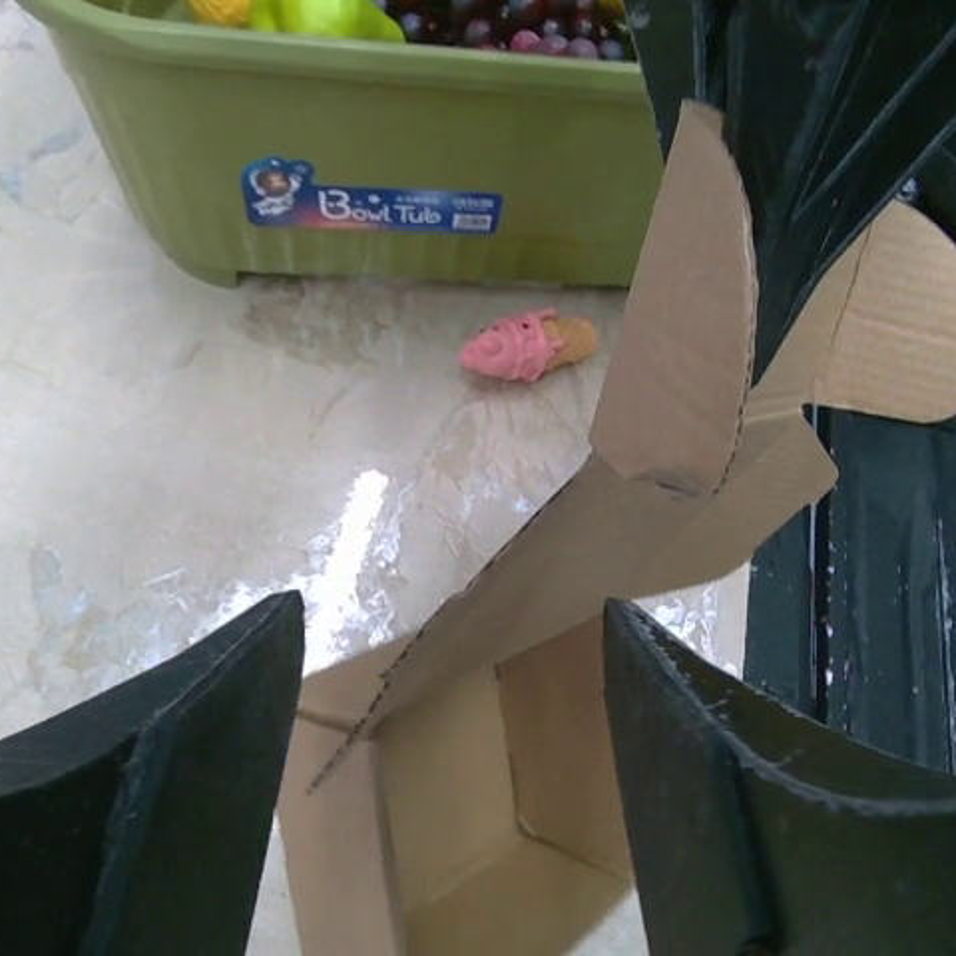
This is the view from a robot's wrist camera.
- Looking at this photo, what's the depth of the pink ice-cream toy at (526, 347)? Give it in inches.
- 15.8 inches
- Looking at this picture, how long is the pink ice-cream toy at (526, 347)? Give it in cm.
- 7.7 centimetres
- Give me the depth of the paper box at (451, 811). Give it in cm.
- 31.5 centimetres
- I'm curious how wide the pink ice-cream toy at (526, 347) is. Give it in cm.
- 3.4 centimetres
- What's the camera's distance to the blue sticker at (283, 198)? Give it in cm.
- 35.5 centimetres
